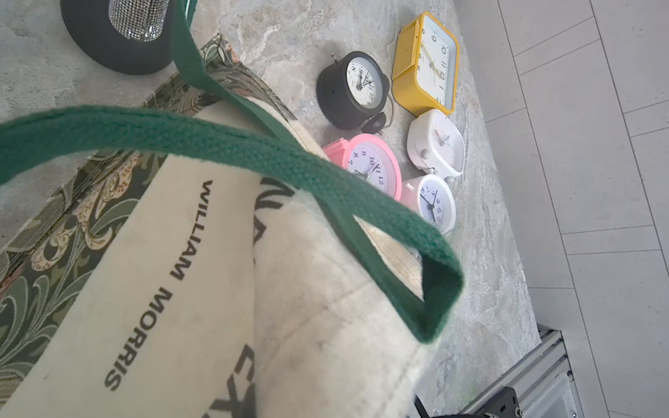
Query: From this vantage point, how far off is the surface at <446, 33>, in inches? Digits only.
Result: 25
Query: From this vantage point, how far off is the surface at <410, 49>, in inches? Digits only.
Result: 22
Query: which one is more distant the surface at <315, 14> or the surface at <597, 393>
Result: surface at <597, 393>
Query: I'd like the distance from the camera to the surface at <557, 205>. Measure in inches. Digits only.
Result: 28
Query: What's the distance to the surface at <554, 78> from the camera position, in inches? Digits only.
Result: 27
